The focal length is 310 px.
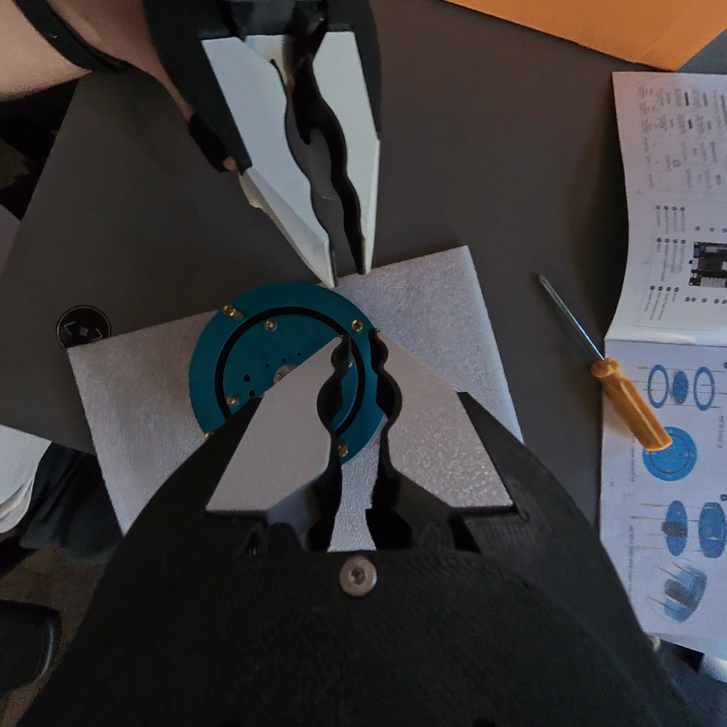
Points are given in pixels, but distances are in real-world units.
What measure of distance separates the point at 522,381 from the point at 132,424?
0.274 m

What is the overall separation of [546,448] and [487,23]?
32.1 centimetres

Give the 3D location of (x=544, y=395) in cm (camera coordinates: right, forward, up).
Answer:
(13.3, 22.4, -2.4)

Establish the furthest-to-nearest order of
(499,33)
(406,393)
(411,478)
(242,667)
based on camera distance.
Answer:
1. (499,33)
2. (406,393)
3. (411,478)
4. (242,667)

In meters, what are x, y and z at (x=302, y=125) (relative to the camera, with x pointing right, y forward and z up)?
(-0.033, 0.165, 0.129)

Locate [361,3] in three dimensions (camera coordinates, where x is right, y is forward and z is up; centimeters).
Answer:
(-0.1, 13.4, 15.8)

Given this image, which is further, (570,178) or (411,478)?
(570,178)

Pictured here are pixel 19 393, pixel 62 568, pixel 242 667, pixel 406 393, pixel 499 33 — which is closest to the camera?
pixel 242 667

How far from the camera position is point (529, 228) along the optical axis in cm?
22.7

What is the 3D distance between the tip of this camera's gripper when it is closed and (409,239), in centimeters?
10.9

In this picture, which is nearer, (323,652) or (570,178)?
(323,652)

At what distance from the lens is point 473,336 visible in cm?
22.0

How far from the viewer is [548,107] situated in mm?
230

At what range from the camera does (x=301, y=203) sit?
0.464 ft

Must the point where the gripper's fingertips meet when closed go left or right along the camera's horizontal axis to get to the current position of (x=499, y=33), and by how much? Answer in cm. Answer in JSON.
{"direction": "right", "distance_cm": 10.4}

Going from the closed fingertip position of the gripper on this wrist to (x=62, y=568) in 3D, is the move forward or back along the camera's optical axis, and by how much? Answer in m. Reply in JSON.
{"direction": "forward", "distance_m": 0.722}

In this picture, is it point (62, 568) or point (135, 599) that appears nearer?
point (135, 599)

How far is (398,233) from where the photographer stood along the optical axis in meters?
0.222

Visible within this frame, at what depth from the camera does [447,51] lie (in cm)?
22.7

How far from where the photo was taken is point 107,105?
8.35 inches

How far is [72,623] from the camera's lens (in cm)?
87.2

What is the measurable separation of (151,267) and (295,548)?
0.228 m

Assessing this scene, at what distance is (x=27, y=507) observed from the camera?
31.3cm

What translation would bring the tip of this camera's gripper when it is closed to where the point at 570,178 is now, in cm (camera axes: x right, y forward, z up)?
(15.7, 7.6, 12.6)

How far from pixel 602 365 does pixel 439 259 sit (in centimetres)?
13.8

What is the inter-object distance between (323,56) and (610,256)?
0.759 ft

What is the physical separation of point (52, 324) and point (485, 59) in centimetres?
36.4
